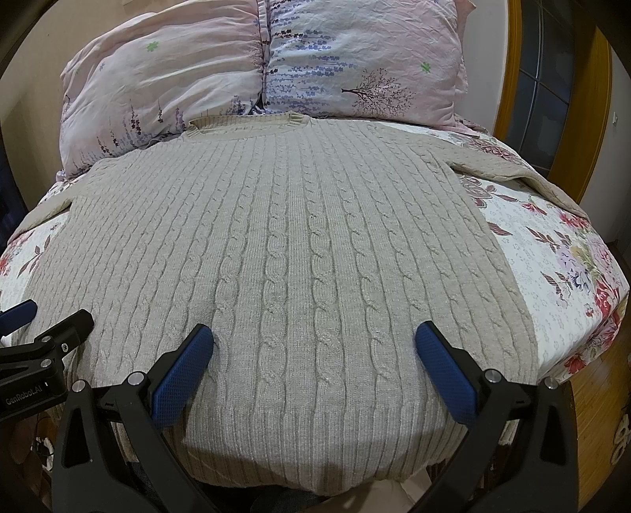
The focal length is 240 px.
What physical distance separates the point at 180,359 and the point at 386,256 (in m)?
0.14

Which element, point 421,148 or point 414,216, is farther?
point 421,148

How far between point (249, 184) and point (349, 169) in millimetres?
106

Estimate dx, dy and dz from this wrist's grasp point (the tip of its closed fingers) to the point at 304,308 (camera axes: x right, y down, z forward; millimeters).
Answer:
(-7, -9, 1)

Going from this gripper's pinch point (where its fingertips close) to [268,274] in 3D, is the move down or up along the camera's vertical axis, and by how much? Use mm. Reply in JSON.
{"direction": "up", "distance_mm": 26}

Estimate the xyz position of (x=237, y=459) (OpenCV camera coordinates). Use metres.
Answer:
(-0.035, 0.091, 0.077)

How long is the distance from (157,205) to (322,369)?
0.21 meters

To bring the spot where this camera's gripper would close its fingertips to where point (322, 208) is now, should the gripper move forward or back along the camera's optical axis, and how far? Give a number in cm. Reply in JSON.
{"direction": "forward", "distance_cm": 6.5}

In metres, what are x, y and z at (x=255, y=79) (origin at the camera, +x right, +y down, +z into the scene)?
(-0.112, -0.337, 0.356)

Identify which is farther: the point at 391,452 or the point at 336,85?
the point at 336,85

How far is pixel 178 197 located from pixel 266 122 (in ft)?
0.81

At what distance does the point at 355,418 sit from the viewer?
0.09m

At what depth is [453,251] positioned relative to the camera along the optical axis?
16.2 centimetres

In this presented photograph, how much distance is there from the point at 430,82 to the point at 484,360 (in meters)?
0.50

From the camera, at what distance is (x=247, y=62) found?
328 millimetres

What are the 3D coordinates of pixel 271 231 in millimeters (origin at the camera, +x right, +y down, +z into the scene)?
(-31, -20, 173)

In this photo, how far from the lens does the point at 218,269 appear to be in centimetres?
14.7

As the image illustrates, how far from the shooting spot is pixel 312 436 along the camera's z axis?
0.09 m

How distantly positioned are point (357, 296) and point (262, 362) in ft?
0.21

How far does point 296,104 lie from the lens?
389 mm

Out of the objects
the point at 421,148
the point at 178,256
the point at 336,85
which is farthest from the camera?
the point at 336,85

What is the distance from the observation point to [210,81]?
1.031 feet

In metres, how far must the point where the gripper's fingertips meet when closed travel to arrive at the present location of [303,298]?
0.02

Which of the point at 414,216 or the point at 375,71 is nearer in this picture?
the point at 414,216

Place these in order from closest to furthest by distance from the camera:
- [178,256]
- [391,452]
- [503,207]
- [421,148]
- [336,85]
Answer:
1. [391,452]
2. [178,256]
3. [503,207]
4. [421,148]
5. [336,85]

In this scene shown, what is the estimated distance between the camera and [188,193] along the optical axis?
211 millimetres

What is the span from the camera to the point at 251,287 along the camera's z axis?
139 mm
